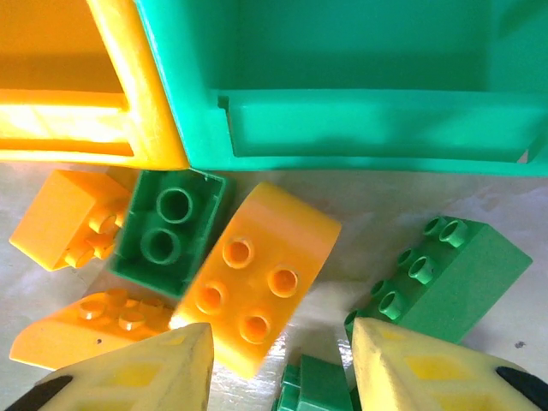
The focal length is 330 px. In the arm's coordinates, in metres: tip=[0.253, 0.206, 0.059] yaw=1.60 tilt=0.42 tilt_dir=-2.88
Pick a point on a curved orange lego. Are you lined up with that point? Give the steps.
Curved orange lego: at (257, 274)
Spot straight below the gripper: (285, 324)
Offset right in the image ≈ -0.009 m
Offset up in the image ≈ 0.016 m
Image right, in the arm's axes = (cos(yaw), sin(yaw)) = (cos(1.60), sin(1.60)) = (-0.029, 1.000)
Image up, in the arm's axes = (-sin(yaw), cos(yaw)) = (-1.000, -0.029)
Move = offset right × image right + offset up × image up = -0.009 × (-0.029, 1.000) + 0.016 × (-1.000, -0.029) = (-0.016, -0.009) m
Target = tip + move = (0.253, 0.206) + (-0.016, -0.009) = (0.237, 0.197) m
Length of the move = √((-0.016)² + (-0.009)²) = 0.018 m
Lined up (within 0.02 m)? 0.018 < 0.02, so yes
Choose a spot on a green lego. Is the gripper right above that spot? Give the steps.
Green lego: at (312, 385)
Spot straight below the gripper: (285, 324)
Offset right in the image ≈ 0.008 m
Offset up in the image ≈ -0.030 m
Image right, in the arm's axes = (cos(yaw), sin(yaw)) = (cos(1.60), sin(1.60)) = (-0.029, 1.000)
Image up, in the arm's axes = (-sin(yaw), cos(yaw)) = (-1.000, -0.029)
Move = offset right × image right + offset up × image up = 0.008 × (-0.029, 1.000) + (-0.030) × (-1.000, -0.029) = (0.030, 0.009) m
Target = tip + move = (0.253, 0.206) + (0.030, 0.009) = (0.283, 0.215) m
Length of the move = √(0.030² + 0.009²) = 0.031 m
Lined up (within 0.02 m)? 0.031 ≥ 0.02, so no
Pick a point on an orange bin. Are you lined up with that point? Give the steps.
Orange bin: at (129, 103)
Spot straight below the gripper: (285, 324)
Offset right in the image ≈ -0.041 m
Offset up in the image ≈ 0.067 m
Image right, in the arm's axes = (cos(yaw), sin(yaw)) = (cos(1.60), sin(1.60)) = (-0.029, 1.000)
Image up, in the arm's axes = (-sin(yaw), cos(yaw)) = (-1.000, -0.029)
Move = offset right × image right + offset up × image up = -0.041 × (-0.029, 1.000) + 0.067 × (-1.000, -0.029) = (-0.066, -0.043) m
Target = tip + move = (0.253, 0.206) + (-0.066, -0.043) = (0.187, 0.163) m
Length of the move = √((-0.066)² + (-0.043)²) = 0.079 m
Lined up (within 0.02 m)? 0.079 ≥ 0.02, so no
